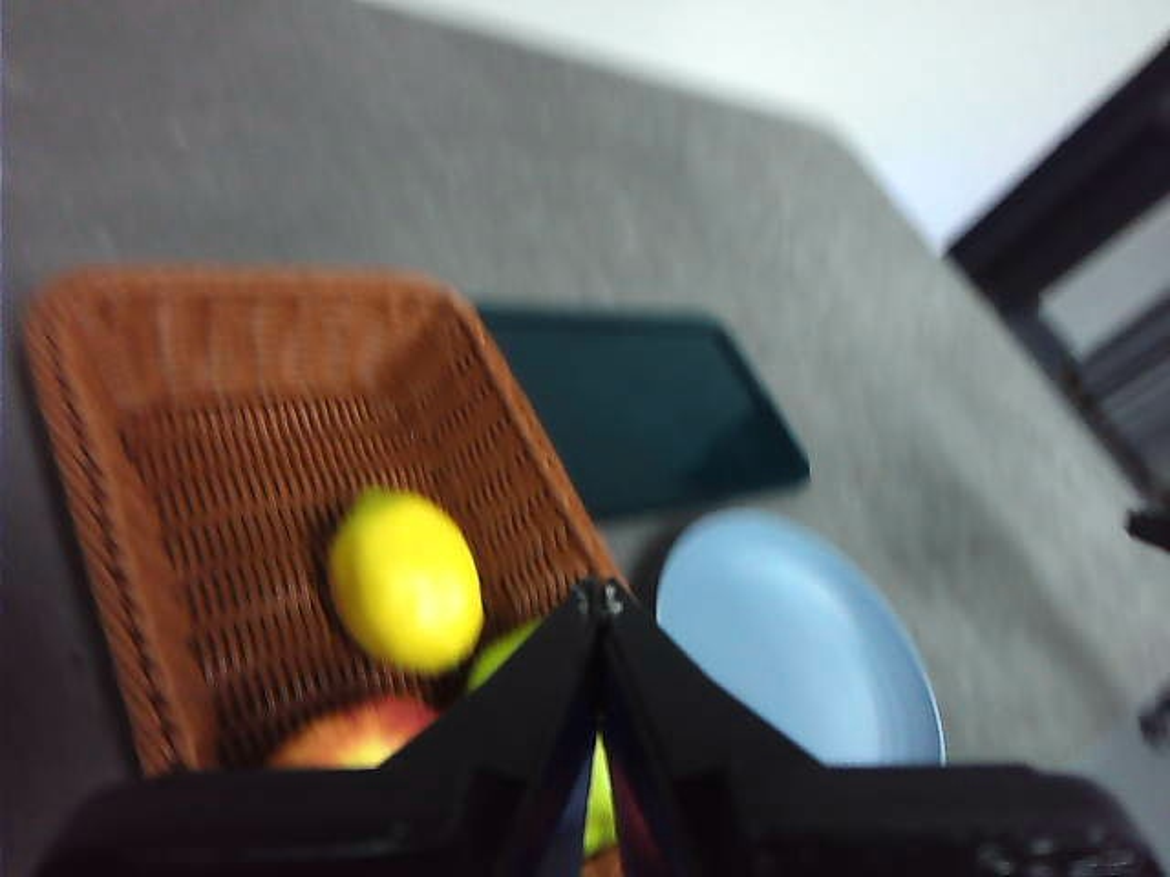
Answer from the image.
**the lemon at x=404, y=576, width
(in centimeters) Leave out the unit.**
5.5

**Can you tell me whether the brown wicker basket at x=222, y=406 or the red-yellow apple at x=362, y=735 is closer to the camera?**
red-yellow apple

